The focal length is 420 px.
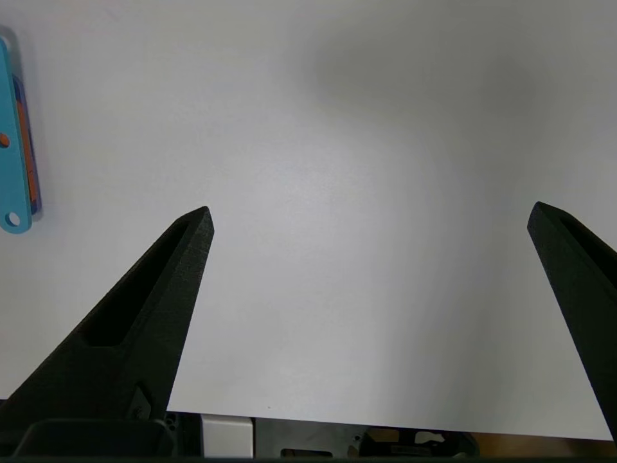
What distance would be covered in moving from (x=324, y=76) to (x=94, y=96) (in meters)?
0.139

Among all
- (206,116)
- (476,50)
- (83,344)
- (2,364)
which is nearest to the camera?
(83,344)

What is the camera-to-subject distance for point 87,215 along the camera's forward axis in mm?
287

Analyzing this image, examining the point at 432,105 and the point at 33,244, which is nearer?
the point at 432,105

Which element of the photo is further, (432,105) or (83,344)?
(432,105)

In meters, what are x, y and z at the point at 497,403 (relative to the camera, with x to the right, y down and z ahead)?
(0.146, 0.132, 0.309)

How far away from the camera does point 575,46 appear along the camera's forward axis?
22.6cm

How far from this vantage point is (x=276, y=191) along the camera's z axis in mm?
269

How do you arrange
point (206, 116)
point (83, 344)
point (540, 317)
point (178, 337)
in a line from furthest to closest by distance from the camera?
point (540, 317)
point (206, 116)
point (178, 337)
point (83, 344)

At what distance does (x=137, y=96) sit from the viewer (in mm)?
259

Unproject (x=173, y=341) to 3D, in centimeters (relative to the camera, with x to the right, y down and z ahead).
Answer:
(-3.1, 2.6, 10.0)

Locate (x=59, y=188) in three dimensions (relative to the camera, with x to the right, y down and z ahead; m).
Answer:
(-0.161, -0.028, 0.283)

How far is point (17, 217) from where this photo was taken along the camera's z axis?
283mm

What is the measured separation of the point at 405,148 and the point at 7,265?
0.283 metres

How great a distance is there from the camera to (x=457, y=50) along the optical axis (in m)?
0.233

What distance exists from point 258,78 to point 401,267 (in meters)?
0.149

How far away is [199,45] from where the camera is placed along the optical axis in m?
0.246

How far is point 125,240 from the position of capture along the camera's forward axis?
29.1cm

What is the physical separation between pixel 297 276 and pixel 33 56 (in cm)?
20.5

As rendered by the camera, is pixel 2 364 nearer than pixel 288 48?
No

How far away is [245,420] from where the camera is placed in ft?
1.382

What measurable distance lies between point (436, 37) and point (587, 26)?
84 mm

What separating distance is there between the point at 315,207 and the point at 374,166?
0.045m
